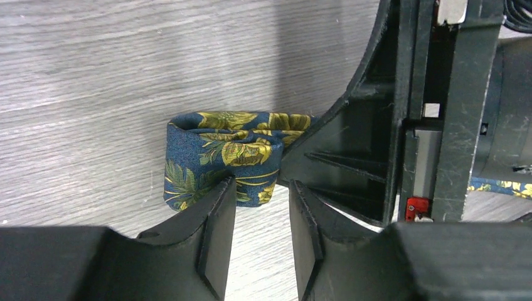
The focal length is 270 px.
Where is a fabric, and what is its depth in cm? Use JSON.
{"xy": [222, 143], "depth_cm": 13.8}
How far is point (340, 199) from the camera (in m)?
0.146
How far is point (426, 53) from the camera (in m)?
0.094
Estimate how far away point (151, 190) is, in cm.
16.3
